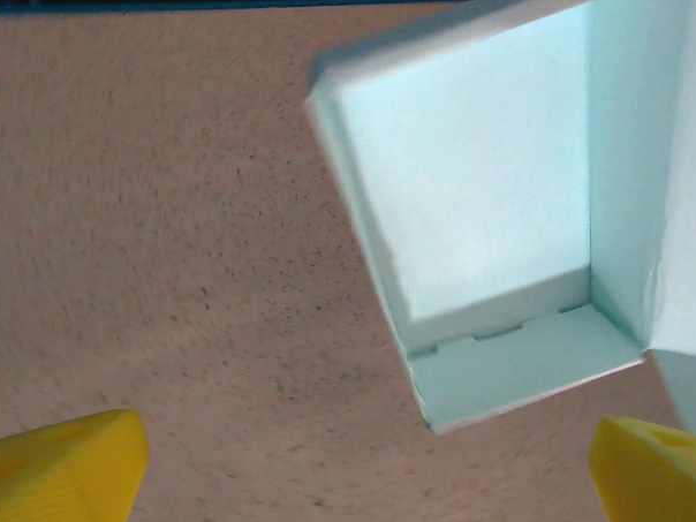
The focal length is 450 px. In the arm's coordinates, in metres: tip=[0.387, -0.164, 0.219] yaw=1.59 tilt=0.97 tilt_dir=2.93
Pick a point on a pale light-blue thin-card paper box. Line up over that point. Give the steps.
Pale light-blue thin-card paper box: at (528, 151)
Going straight down, the gripper lands at: (261, 476)
Error right in the image ~ 0.068 m
Error up in the image ~ 0.108 m
Image right, in the arm's axes = (cos(yaw), sin(yaw)) = (cos(1.59), sin(1.59)) = (-0.019, 1.000)
Image up, in the arm's axes = (-sin(yaw), cos(yaw)) = (-1.000, -0.019)
Move = error right * image right + error up * image up = 0.068 * (-0.019, 1.000) + 0.108 * (-1.000, -0.019) = (-0.109, 0.066) m
Goal = tip + move = (0.387, -0.164) + (-0.109, 0.066) = (0.278, -0.098) m
Distance to move = sqrt((-0.109)**2 + 0.066**2) = 0.127 m
Lined up to begin with (within 0.02 m)? 0.127 >= 0.02, so no
